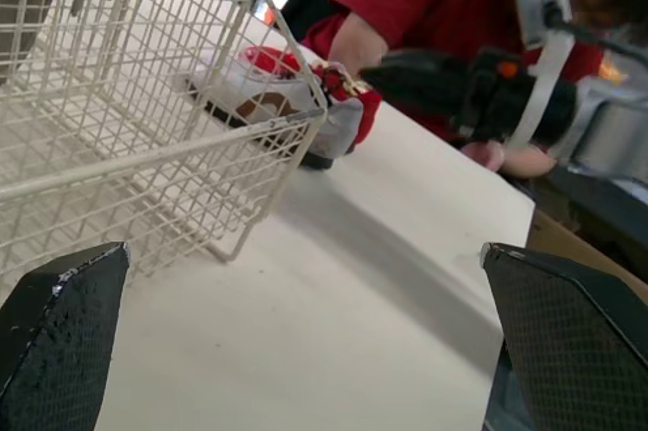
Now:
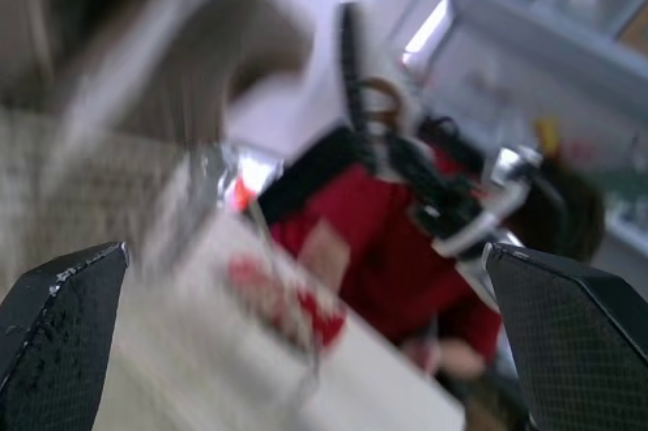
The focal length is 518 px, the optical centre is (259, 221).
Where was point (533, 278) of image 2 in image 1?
on the gripper
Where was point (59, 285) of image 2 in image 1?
on the gripper
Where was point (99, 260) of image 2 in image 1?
on the gripper
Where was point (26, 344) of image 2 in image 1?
on the gripper
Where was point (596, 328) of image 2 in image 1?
on the gripper
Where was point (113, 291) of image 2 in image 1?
on the gripper
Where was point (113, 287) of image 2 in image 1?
on the gripper
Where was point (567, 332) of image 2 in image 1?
on the gripper
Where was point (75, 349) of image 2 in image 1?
on the gripper
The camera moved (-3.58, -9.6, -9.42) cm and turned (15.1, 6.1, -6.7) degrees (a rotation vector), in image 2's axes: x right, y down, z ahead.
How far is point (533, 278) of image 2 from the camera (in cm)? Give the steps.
Same point in image 1: it moves with the camera, so can't triangulate
Depth by eye ≈ 8.6 cm
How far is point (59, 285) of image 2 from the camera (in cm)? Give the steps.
Same point in image 1: it moves with the camera, so can't triangulate
Depth by eye ≈ 7.3 cm
